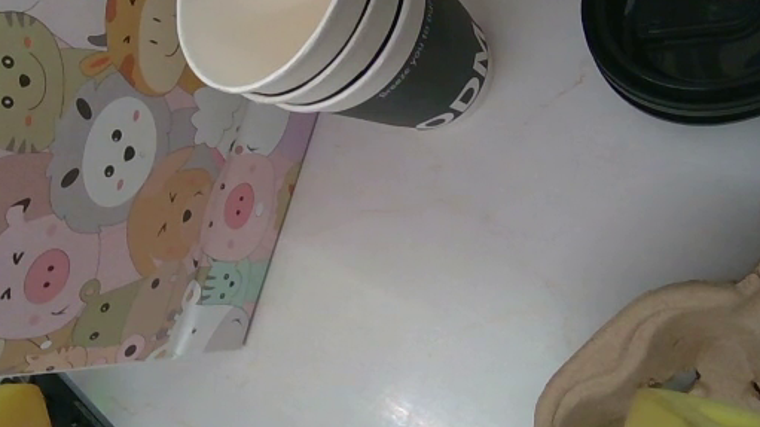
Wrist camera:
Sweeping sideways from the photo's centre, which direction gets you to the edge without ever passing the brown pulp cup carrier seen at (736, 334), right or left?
left

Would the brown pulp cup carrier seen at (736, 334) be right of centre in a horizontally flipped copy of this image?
no

